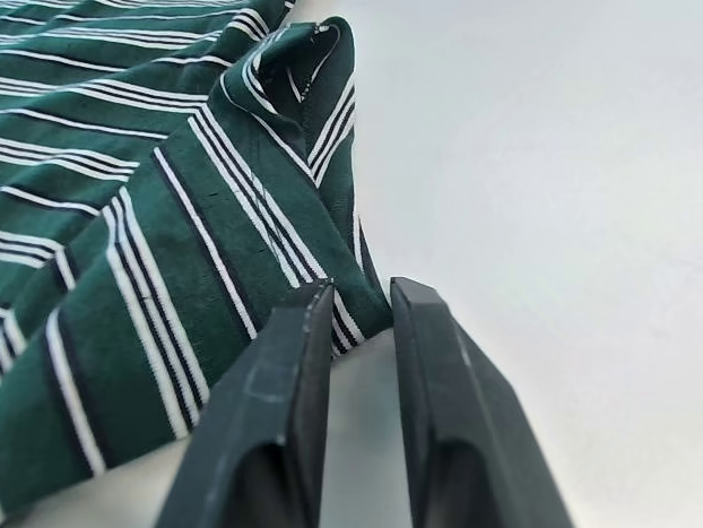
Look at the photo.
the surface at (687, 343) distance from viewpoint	0.10 m
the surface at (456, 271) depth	0.11 m
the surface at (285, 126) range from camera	0.14 m
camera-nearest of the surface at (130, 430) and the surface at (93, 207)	the surface at (130, 430)
